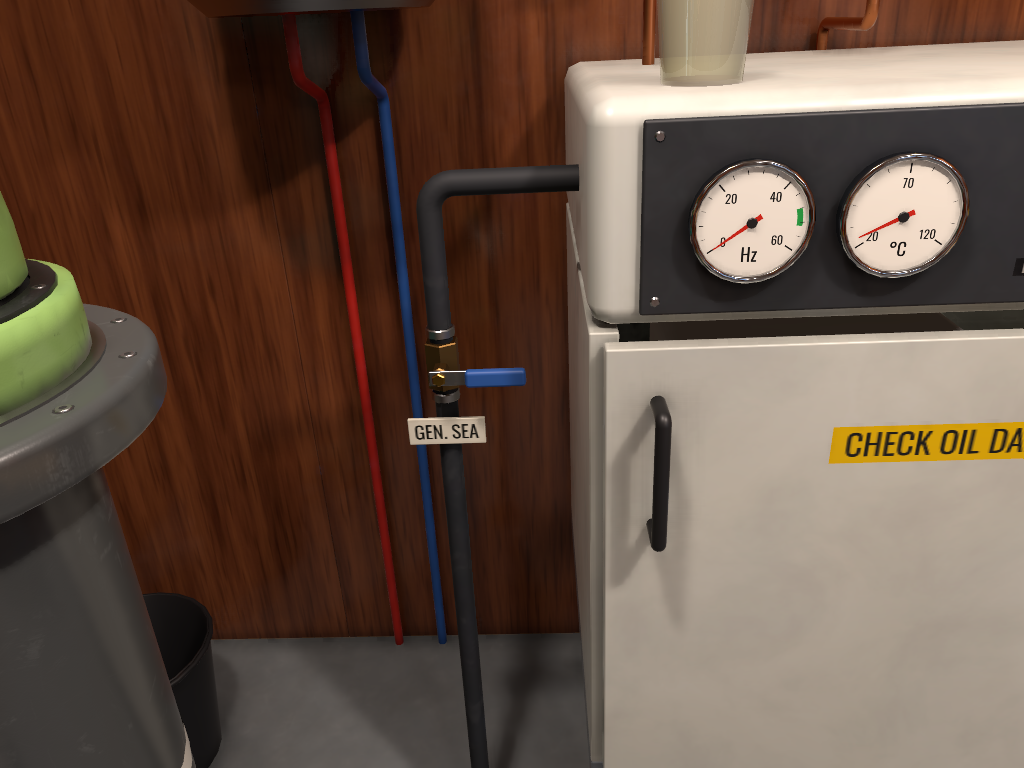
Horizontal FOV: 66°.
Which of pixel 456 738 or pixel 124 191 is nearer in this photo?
pixel 124 191

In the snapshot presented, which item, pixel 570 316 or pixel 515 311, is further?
pixel 515 311

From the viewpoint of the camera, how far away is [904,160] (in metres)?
0.558

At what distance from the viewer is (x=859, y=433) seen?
65.1 centimetres

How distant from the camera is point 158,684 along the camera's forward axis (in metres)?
0.315

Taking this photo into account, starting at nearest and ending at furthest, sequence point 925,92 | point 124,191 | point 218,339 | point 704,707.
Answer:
point 925,92 → point 704,707 → point 124,191 → point 218,339

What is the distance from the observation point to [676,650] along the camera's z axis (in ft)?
2.481

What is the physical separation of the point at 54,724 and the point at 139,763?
4.8cm

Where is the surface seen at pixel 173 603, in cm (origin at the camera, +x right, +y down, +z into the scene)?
(-54.5, 35.4, 126.6)

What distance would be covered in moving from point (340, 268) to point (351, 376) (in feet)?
0.577

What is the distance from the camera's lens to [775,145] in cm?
56.9

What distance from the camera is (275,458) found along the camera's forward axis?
4.285 feet

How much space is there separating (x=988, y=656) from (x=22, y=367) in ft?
2.743

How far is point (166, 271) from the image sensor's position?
3.845 ft

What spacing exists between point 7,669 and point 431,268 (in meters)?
0.545

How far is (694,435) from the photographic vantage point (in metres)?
0.656

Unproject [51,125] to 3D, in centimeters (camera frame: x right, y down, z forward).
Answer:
(-63.6, -35.7, 108.6)

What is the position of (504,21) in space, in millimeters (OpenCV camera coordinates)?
(-10, -469, 1016)

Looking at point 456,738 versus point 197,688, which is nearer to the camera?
point 197,688

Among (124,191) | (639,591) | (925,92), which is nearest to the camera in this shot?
(925,92)

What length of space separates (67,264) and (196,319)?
0.199m

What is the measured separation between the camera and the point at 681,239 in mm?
600

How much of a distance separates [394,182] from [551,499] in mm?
578
